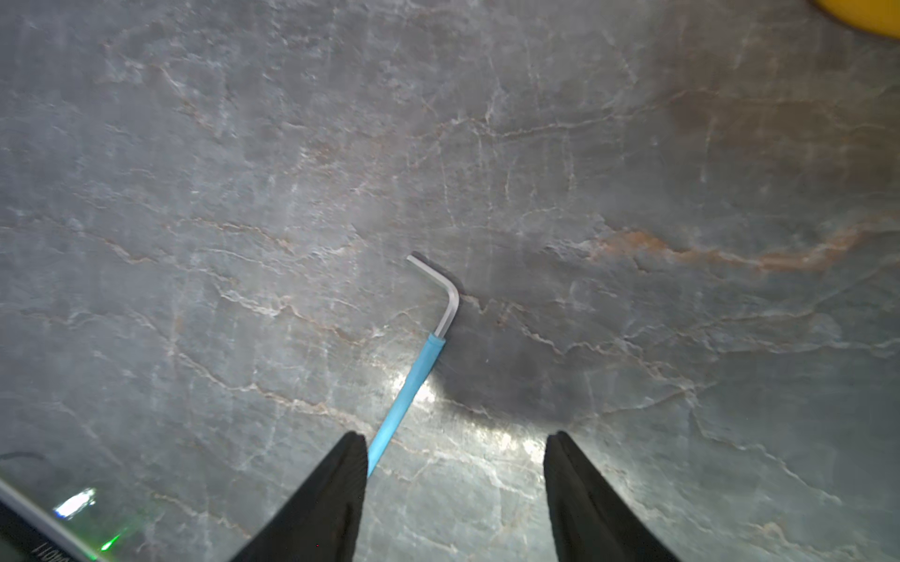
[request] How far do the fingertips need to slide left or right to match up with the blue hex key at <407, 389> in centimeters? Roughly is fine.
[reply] Left by 2 centimeters
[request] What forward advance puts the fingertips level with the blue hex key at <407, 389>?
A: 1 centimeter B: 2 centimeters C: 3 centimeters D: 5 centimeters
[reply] C
